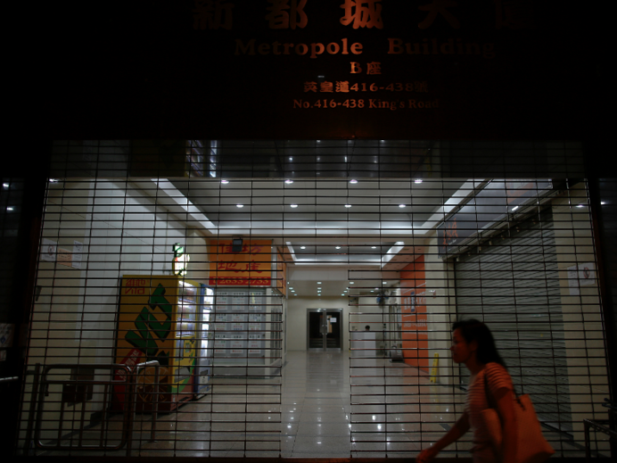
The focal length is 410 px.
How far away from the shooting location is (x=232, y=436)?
4.31 metres

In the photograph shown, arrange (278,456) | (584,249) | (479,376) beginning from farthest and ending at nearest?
(584,249) > (278,456) > (479,376)

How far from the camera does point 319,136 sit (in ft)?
11.0

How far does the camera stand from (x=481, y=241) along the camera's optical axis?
22.2 feet

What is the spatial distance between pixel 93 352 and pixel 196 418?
162cm

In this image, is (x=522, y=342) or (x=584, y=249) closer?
(x=584, y=249)

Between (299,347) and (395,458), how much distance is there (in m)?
18.3

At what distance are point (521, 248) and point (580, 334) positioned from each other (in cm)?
179

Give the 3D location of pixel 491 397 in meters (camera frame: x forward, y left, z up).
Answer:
(1.77, -0.78, -0.71)

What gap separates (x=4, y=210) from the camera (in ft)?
11.0

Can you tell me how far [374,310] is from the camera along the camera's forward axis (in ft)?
58.6

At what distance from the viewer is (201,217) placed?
8387mm

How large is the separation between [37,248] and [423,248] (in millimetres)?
7911

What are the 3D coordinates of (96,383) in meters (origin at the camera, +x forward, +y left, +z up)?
(3.57, 1.83, -1.31)

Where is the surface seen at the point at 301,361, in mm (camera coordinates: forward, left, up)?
(14412, 233, -4532)

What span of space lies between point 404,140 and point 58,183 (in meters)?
3.73

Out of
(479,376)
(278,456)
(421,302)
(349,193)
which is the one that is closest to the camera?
(479,376)

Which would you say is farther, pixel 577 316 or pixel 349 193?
pixel 349 193

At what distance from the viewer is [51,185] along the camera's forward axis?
14.8 feet

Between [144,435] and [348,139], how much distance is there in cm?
389

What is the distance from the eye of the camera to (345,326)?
21.7m

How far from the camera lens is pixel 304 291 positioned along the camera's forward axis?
18807 millimetres

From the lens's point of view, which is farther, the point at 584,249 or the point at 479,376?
the point at 584,249
